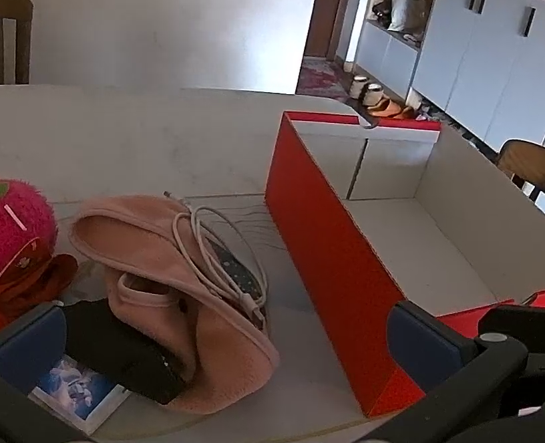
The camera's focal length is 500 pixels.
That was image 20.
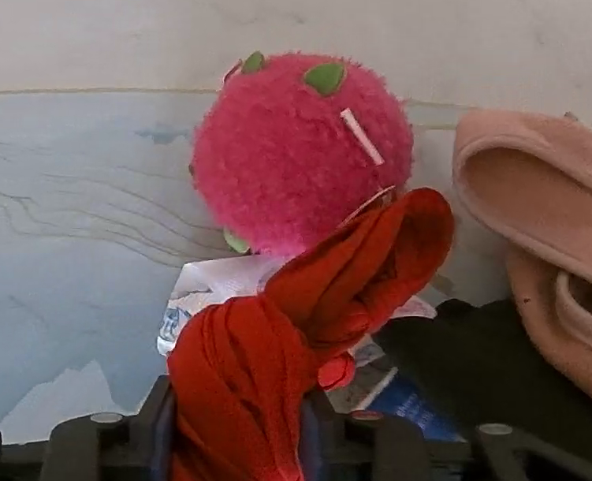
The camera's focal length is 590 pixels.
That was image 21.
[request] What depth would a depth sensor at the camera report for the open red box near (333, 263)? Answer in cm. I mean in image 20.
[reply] 38.7 cm
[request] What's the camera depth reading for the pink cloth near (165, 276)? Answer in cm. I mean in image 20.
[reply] 33.2 cm
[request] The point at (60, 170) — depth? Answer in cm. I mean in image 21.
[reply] 29.9 cm
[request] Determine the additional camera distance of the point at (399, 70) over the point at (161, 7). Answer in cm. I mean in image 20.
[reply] 157.5 cm
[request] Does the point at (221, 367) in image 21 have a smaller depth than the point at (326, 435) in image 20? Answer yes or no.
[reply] yes
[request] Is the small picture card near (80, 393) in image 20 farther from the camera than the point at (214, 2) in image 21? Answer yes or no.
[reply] no
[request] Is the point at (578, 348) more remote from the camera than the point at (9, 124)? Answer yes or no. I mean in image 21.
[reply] no
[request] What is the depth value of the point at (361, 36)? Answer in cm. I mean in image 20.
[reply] 312.0 cm
